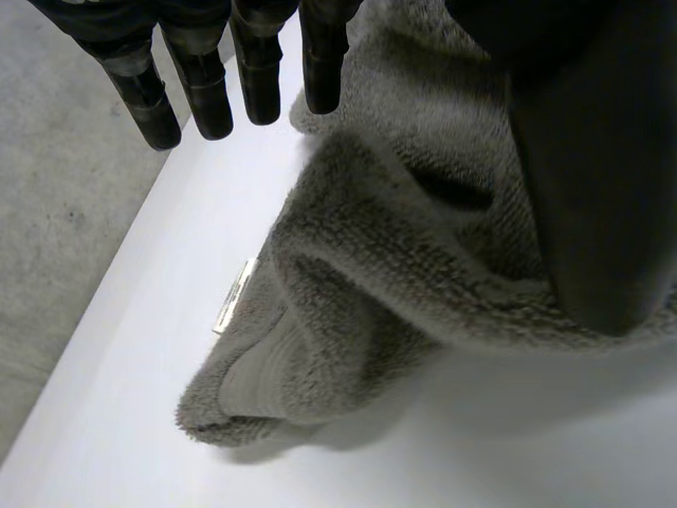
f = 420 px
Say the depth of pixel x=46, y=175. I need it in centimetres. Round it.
58 cm.
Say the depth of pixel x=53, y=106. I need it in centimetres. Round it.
61 cm.
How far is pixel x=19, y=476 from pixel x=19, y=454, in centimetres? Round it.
4 cm.
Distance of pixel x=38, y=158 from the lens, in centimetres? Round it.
58 cm.
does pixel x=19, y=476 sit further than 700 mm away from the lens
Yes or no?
No.
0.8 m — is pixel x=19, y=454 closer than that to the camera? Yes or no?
Yes.
